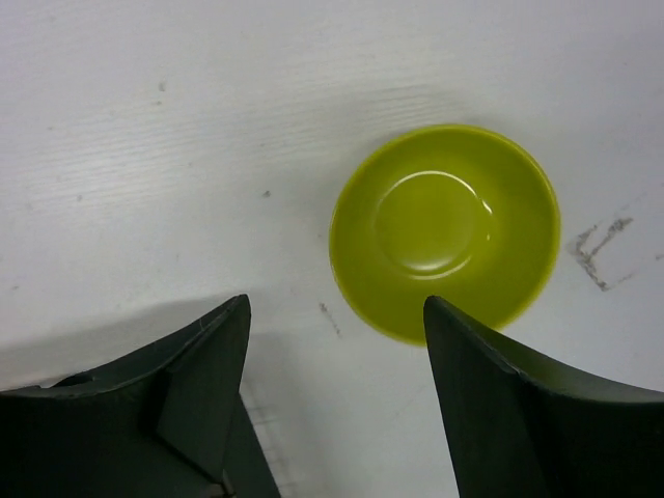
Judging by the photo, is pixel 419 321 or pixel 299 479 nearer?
pixel 419 321

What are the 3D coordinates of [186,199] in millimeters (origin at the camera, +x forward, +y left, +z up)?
(244, 92, 33)

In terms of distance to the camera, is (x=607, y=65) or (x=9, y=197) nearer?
(x=607, y=65)

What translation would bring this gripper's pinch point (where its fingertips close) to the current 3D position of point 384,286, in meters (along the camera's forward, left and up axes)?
(0.084, -0.027, 0.000)

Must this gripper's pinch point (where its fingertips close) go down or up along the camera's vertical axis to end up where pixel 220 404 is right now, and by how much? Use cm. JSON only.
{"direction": "down", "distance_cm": 2.3}

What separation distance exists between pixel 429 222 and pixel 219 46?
152 mm

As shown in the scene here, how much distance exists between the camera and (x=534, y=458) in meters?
0.07

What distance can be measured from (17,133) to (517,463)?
29.3 cm

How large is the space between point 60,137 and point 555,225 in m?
0.28

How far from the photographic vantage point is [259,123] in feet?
0.76

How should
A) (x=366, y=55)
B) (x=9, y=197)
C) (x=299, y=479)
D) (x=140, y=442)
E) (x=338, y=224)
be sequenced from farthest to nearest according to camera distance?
(x=299, y=479) > (x=9, y=197) > (x=366, y=55) > (x=338, y=224) > (x=140, y=442)

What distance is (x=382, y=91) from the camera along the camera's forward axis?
0.742 ft

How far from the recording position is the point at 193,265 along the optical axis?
10.06 inches

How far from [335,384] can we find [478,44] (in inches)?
8.87

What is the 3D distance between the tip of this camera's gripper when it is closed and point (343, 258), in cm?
6.3

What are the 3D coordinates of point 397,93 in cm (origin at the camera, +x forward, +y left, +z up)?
(22.7, -3.2, 9.0)

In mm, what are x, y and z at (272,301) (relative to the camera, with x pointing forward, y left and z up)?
(262, 44, -29)

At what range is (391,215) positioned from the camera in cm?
23.8

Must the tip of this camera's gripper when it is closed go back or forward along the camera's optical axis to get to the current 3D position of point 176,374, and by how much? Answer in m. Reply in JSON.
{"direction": "back", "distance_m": 0.067}

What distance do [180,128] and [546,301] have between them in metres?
0.25

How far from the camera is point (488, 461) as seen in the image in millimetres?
85

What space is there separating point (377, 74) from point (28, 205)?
0.731 ft

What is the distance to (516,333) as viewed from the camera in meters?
0.27

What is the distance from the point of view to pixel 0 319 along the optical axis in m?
0.27

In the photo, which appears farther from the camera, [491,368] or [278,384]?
[278,384]

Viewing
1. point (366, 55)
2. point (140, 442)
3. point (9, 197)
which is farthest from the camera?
point (9, 197)

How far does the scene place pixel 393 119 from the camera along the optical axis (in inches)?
9.08
